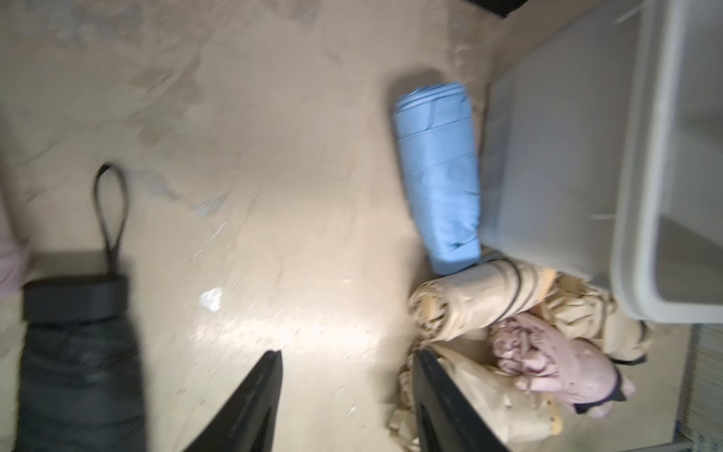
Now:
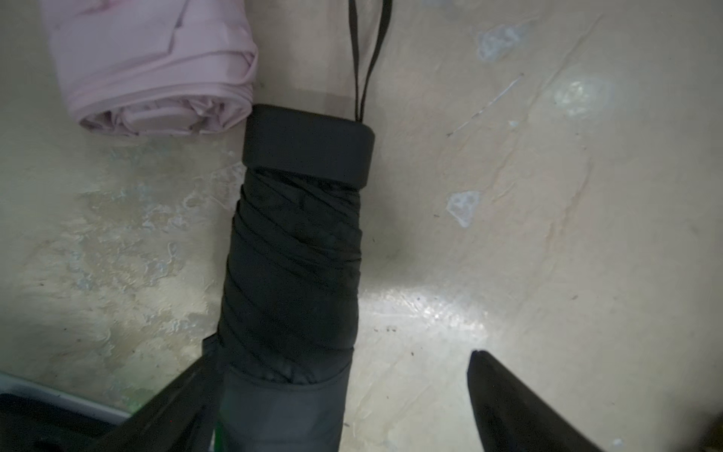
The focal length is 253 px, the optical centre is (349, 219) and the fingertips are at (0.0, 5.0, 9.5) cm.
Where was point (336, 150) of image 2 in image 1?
[91, 301]
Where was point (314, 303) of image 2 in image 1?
[89, 398]
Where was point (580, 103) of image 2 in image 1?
[264, 228]
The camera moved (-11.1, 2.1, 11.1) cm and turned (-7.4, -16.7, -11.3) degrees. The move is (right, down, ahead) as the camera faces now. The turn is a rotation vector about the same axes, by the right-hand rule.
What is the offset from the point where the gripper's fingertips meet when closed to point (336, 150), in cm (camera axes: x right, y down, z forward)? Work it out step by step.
Match in image 1: (91, 301)
Lens distortion: small
Corrected for the turn = (91, 301) rotated by (7.4, 16.7, 11.3) degrees = (207, 219)
Parallax in x = 207 - 336 = -129 px
Pixels from centre = 207 - 349 = -142 px
Depth = (focal length · move right - pixels from centre · move ahead) / parallax = (253 · (-11.1) - (-142) · 11.1) / (-129) = (-2808.3 - (-1576.2)) / (-129) = -1232.1 / (-129) = 9.6 cm
Right of the camera ≈ -0.5 cm
Down from the camera ≈ -2.4 cm
Offset = (right, down, depth) - fingertips = (-0.5, -2.4, 9.6) - (0.0, 5.0, 9.5) = (-0.5, -7.4, 0.1) cm
Between the fingers? no
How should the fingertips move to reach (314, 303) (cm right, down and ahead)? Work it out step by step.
Match in image 1: (89, 398)
Lens distortion: small
Corrected for the turn = (89, 398) rotated by (7.4, 16.7, 11.3) degrees = (200, 290)
Parallax in x = 200 - 314 = -114 px
Pixels from centre = 200 - 349 = -149 px
Depth = (focal length · move right - pixels from centre · move ahead) / parallax = (253 · (-11.1) - (-149) · 11.1) / (-114) = (-2808.3 - (-1653.9)) / (-114) = -1154.4 / (-114) = 10.1 cm
Right of the camera ≈ -1.4 cm
Down from the camera ≈ 3.2 cm
Offset = (right, down, depth) - fingertips = (-1.4, 3.2, 10.1) - (0.0, 5.0, 9.5) = (-1.4, -1.8, 0.6) cm
Between the fingers? maybe
